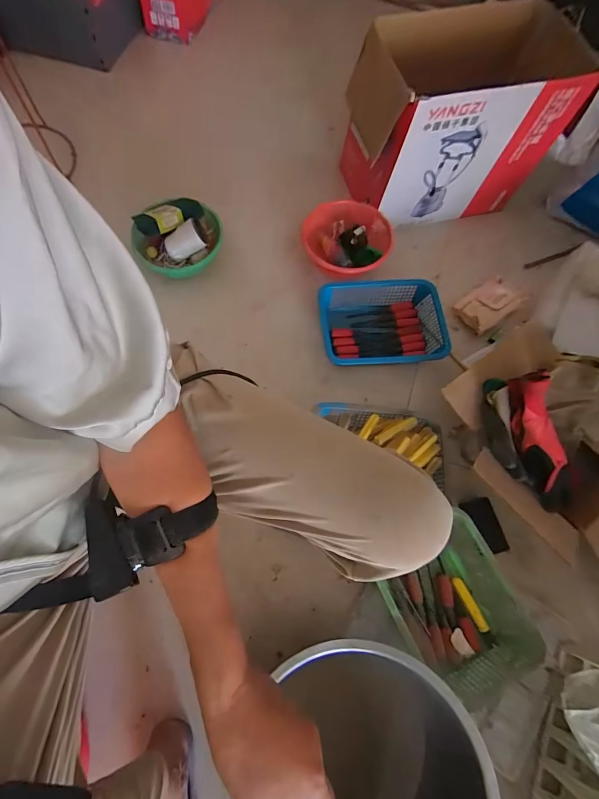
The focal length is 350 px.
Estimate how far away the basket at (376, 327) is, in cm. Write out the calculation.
Opposite edges: (320, 326), (445, 318)
Real size ≈ 30.7 cm
Apparent size = sqrt((445 - 320)^2 + (326 - 318)^2) = 125 px
Depth = focal length * real size / apparent size = 350 * 30.7 / 125 = 86.0 cm
